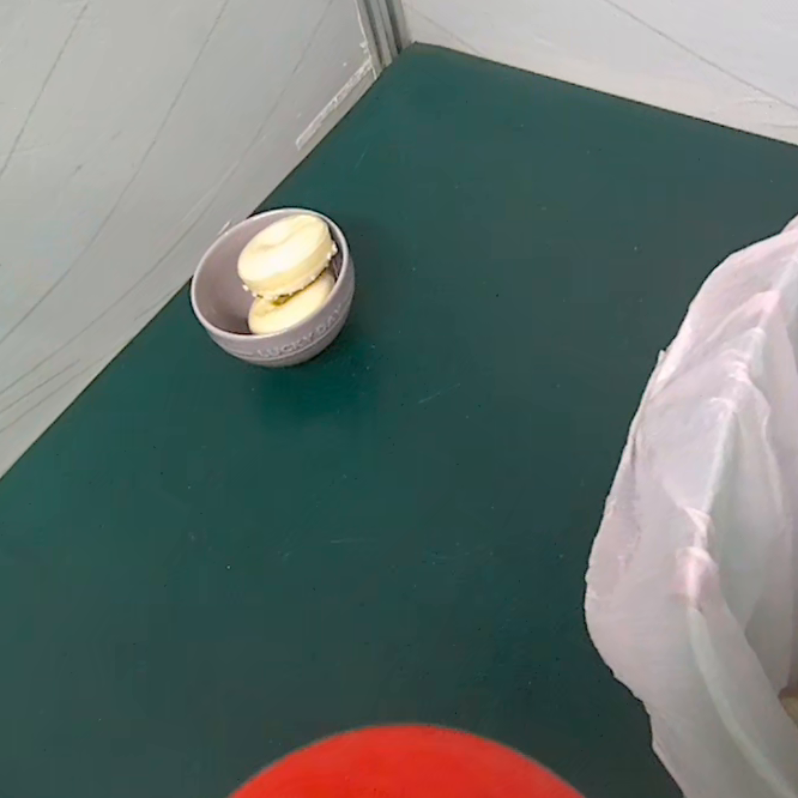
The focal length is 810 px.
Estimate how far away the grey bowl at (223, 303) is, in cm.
62.6
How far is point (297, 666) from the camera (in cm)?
47.9
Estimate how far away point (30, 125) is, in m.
0.59
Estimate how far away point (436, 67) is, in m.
0.78
